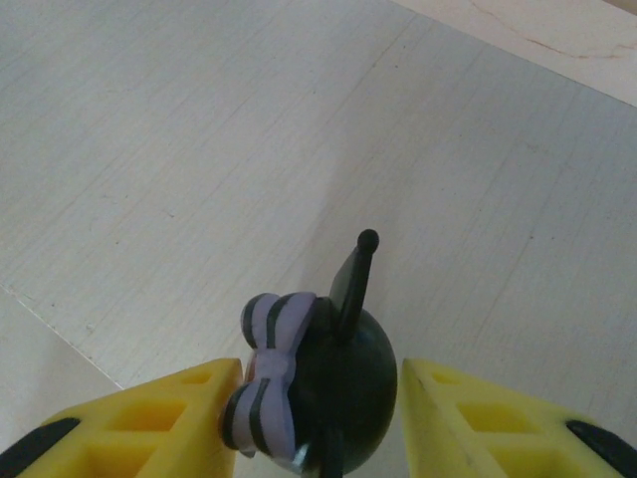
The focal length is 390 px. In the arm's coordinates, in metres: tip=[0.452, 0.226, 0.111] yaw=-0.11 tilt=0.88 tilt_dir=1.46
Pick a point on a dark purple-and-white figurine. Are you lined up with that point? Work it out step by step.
Dark purple-and-white figurine: at (328, 383)
Spot straight below the gripper: (322, 378)
Error right in the picture ≈ 0.000 m
Error up in the picture ≈ -0.003 m
Picture right, in the arm's axes = (cos(yaw), sin(yaw)) = (cos(-0.11), sin(-0.11)) = (0.994, -0.110)
Picture up, in the arm's axes = (-sin(yaw), cos(yaw)) = (0.110, 0.994)
Move = error right · picture right + error up · picture up = 0.000 · (0.994, -0.110) + (-0.003) · (0.110, 0.994) = (0.000, -0.003) m
Target = tip + move = (0.452, 0.226) + (0.000, -0.003) = (0.452, 0.223) m
Length of the move = √(0.000² + (-0.003)²) = 0.003 m
Lined up (within 0.02 m)? 0.003 < 0.02, so yes
